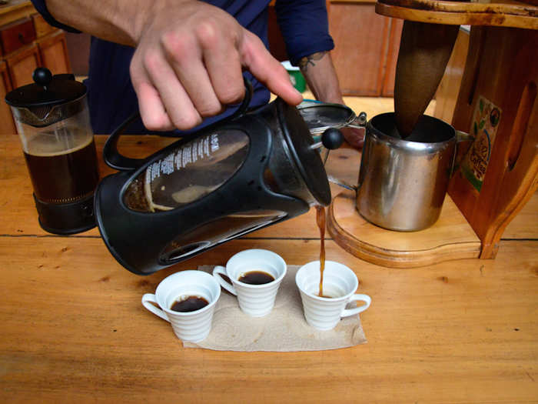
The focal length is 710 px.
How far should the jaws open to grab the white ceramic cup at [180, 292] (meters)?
0.070 m
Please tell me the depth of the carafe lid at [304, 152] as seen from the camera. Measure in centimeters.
62.7 cm
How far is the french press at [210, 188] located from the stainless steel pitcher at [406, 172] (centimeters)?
26.2 cm
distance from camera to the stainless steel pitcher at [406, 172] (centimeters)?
78.5 cm
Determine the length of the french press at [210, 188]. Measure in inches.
9.1 in
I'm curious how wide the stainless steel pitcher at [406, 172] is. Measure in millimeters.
102 mm
